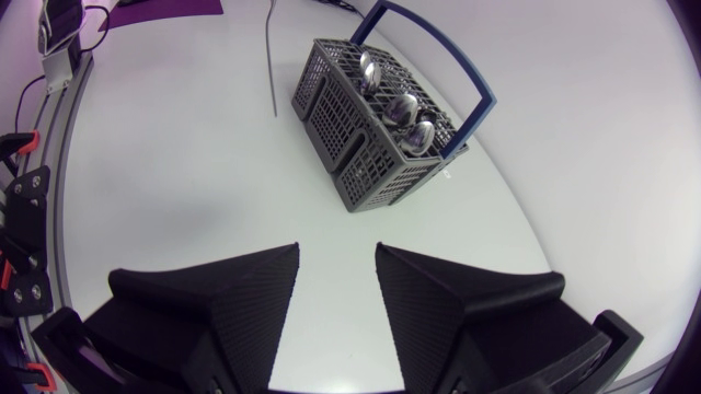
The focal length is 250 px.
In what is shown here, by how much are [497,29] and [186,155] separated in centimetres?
77.5

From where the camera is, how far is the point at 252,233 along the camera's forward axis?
249 mm

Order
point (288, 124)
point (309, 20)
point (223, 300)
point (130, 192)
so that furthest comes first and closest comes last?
point (309, 20) → point (288, 124) → point (130, 192) → point (223, 300)

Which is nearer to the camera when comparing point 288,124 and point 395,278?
point 395,278

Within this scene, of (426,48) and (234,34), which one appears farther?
(426,48)

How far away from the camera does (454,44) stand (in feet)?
0.703

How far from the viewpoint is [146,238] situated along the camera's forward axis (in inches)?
7.58

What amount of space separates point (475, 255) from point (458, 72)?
54.5 cm

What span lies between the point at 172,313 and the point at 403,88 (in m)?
0.335

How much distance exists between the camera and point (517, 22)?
434mm

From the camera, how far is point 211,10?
0.466 m

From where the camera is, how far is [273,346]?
3.22 inches

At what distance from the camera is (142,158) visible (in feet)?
0.755

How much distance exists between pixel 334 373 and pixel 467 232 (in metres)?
0.322

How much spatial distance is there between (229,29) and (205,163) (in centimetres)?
38.3

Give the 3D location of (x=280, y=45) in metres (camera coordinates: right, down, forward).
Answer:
(-0.130, -0.305, 0.475)

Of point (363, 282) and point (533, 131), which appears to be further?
point (533, 131)

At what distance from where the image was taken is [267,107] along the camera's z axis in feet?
1.173

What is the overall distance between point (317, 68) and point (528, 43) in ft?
1.923

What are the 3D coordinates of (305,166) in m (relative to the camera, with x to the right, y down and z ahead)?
(-0.047, -0.023, 0.326)

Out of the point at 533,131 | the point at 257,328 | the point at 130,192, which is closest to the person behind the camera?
the point at 257,328

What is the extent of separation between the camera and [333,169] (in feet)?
1.045

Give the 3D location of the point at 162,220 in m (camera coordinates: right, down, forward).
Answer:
(-0.185, 0.038, 0.210)
